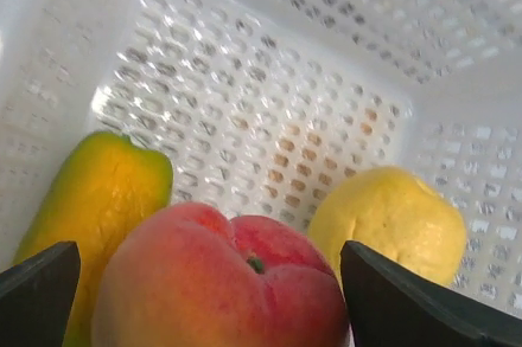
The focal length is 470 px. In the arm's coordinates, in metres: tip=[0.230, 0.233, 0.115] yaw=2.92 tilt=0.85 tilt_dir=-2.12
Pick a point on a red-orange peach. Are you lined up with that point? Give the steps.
Red-orange peach: pixel (222, 336)
Where the gripper would land if lowered vertically: (208, 253)
Gap right in the picture ≈ -0.008 m (as if seen from straight overhead; perspective puts the point's pixel right of the landing spot)
Gap up in the picture ≈ -0.014 m
Picture right, in the arm's axes = (cos(yaw), sin(yaw)) = (cos(2.92), sin(2.92)) = (-0.976, 0.220)
Picture up, in the arm's axes = (-sin(yaw), cos(yaw)) = (-0.220, -0.976)
Move = gap right × picture right + gap up × picture up = -0.008 × (-0.976, 0.220) + (-0.014) × (-0.220, -0.976) = (0.011, 0.012) m
Goal = tip + move = (0.230, 0.233) + (0.011, 0.012) = (0.241, 0.245) m
Length of the move = √(0.011² + 0.012²) = 0.016 m
Lined up (within 0.02 m)? 0.016 < 0.02, so yes
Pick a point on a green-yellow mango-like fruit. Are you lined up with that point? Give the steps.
Green-yellow mango-like fruit: pixel (100, 248)
Where the gripper would land if lowered vertically: (208, 253)
Gap right in the picture ≈ -0.029 m
Gap up in the picture ≈ -0.005 m
Picture right, in the arm's axes = (cos(yaw), sin(yaw)) = (cos(2.92), sin(2.92)) = (-0.976, 0.220)
Picture up, in the arm's axes = (-sin(yaw), cos(yaw)) = (-0.220, -0.976)
Move = gap right × picture right + gap up × picture up = -0.029 × (-0.976, 0.220) + (-0.005) × (-0.220, -0.976) = (0.029, -0.002) m
Goal = tip + move = (0.230, 0.233) + (0.029, -0.002) = (0.259, 0.231) m
Length of the move = √(0.029² + (-0.002)²) = 0.029 m
Lined up (within 0.02 m)? 0.029 ≥ 0.02, so no
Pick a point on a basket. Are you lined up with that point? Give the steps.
Basket: pixel (307, 11)
Where the gripper would land if lowered vertically: (208, 253)
Gap right in the picture ≈ 0.082 m
Gap up in the picture ≈ 0.107 m
Picture right, in the arm's axes = (cos(yaw), sin(yaw)) = (cos(2.92), sin(2.92)) = (-0.976, 0.220)
Picture up, in the arm's axes = (-sin(yaw), cos(yaw)) = (-0.220, -0.976)
Move = gap right × picture right + gap up × picture up = 0.082 × (-0.976, 0.220) + 0.107 × (-0.220, -0.976) = (-0.104, -0.086) m
Goal = tip + move = (0.230, 0.233) + (-0.104, -0.086) = (0.126, 0.147) m
Length of the move = √((-0.104)² + (-0.086)²) = 0.135 m
Lined up (within 0.02 m)? 0.135 ≥ 0.02, so no
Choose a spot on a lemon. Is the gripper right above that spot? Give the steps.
Lemon: pixel (388, 242)
Where the gripper would land if lowered vertically: (208, 253)
Gap right in the picture ≈ 0.099 m
Gap up in the picture ≈ -0.007 m (as if seen from straight overhead; perspective puts the point's pixel above the landing spot)
Picture right, in the arm's axes = (cos(yaw), sin(yaw)) = (cos(2.92), sin(2.92)) = (-0.976, 0.220)
Picture up, in the arm's axes = (-sin(yaw), cos(yaw)) = (-0.220, -0.976)
Move = gap right × picture right + gap up × picture up = 0.099 × (-0.976, 0.220) + (-0.007) × (-0.220, -0.976) = (-0.095, 0.029) m
Goal = tip + move = (0.230, 0.233) + (-0.095, 0.029) = (0.135, 0.262) m
Length of the move = √((-0.095)² + 0.029²) = 0.099 m
Lined up (within 0.02 m)? 0.099 ≥ 0.02, so no
